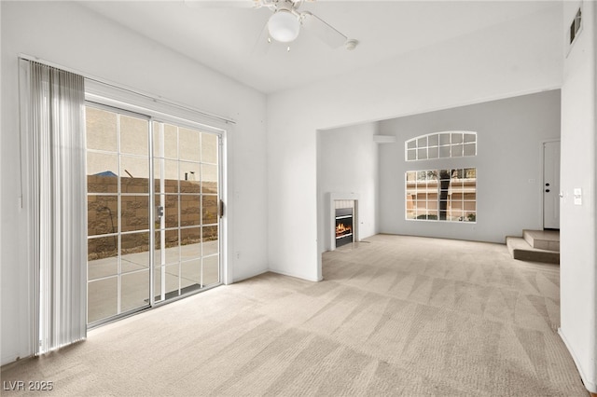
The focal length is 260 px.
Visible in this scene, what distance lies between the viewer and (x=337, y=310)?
2.74 meters

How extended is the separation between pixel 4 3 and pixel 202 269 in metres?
3.01

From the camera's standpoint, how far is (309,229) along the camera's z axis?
382 centimetres

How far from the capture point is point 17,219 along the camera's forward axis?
76.2 inches

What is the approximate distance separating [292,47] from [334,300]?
9.74ft

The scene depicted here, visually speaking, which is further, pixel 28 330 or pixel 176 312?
pixel 176 312

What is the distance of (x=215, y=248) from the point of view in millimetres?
3566

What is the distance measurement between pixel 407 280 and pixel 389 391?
228cm

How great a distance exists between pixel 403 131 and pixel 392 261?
4645 millimetres

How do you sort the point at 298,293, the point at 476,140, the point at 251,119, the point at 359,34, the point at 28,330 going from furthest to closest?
the point at 476,140 > the point at 251,119 > the point at 298,293 > the point at 359,34 > the point at 28,330

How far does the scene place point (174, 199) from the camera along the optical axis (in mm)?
3076

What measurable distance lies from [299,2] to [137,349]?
290cm

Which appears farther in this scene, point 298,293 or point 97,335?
point 298,293

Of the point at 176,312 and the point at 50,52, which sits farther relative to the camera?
the point at 176,312

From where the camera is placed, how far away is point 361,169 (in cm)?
711

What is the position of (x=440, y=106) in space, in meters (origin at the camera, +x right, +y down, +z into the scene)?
(1.60, -1.03, 2.87)

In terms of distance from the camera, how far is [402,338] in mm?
2189

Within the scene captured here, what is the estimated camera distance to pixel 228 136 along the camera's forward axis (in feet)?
11.7

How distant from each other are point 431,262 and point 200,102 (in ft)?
15.0

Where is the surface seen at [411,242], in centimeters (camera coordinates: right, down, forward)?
(290, 113, 653)

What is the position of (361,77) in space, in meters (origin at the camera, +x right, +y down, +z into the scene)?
(0.84, -1.60, 3.39)

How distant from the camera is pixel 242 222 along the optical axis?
12.5ft

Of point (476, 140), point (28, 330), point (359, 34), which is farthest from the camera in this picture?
point (476, 140)
